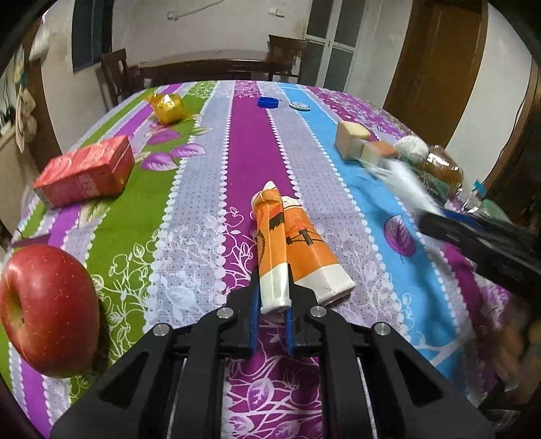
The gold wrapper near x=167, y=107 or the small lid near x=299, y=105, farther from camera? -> the small lid
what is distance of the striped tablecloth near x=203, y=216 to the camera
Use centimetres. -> 15.5 centimetres
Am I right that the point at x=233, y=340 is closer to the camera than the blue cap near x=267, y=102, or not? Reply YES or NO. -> YES
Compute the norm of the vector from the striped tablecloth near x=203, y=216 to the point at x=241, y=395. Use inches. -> 5.0 inches
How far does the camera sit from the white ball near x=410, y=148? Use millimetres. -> 224 millimetres
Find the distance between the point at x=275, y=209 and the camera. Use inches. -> 4.6 inches
